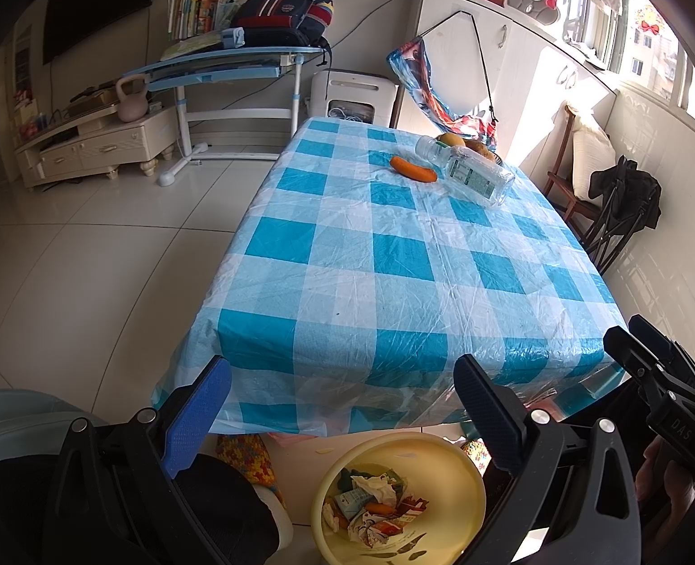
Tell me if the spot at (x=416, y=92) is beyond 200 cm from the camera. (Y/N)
N
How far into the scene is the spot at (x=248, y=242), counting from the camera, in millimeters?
233 mm
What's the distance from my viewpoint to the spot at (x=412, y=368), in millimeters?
189 mm
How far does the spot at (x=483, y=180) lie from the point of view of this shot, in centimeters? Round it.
33 cm
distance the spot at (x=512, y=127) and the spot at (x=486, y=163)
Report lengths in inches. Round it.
42 in
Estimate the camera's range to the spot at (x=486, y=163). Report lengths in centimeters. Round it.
33 cm
